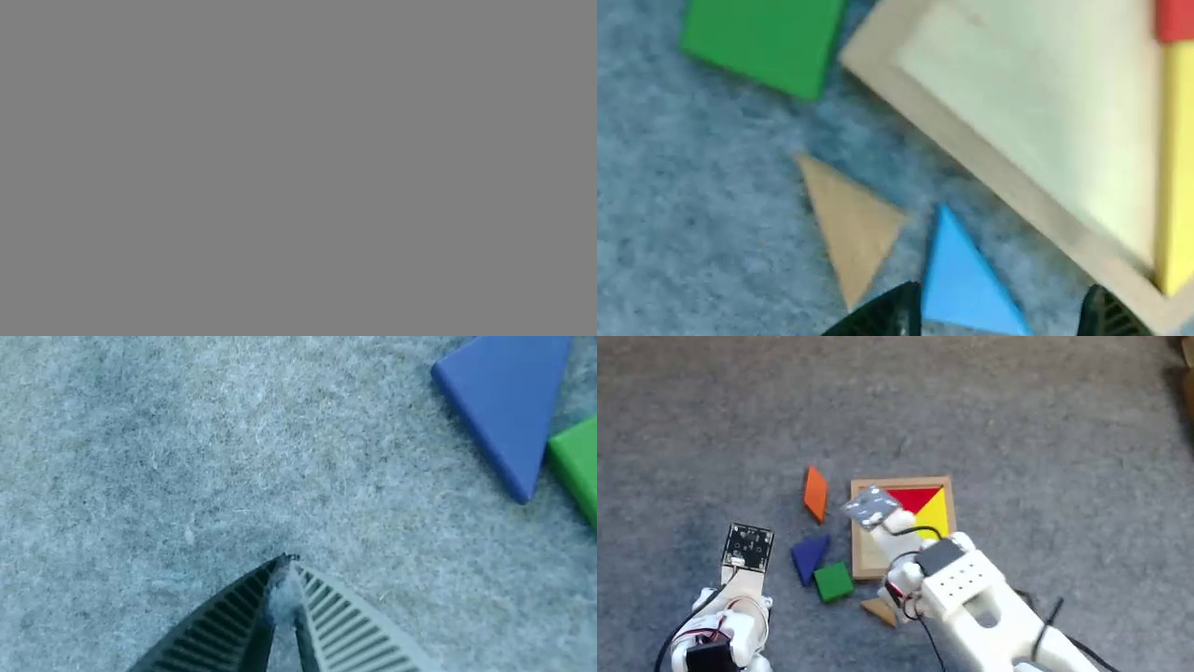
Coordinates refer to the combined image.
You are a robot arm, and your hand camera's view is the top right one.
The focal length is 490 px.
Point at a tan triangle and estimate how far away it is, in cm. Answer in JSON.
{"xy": [852, 227], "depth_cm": 13.8}
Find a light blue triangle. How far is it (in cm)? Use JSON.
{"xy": [966, 288], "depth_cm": 14.3}
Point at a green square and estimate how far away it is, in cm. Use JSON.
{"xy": [764, 14], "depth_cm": 12.2}
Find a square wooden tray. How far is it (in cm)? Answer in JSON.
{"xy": [1028, 84], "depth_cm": 13.2}
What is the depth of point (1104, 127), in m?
0.135
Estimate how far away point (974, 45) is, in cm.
13.0
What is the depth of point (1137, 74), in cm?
13.1
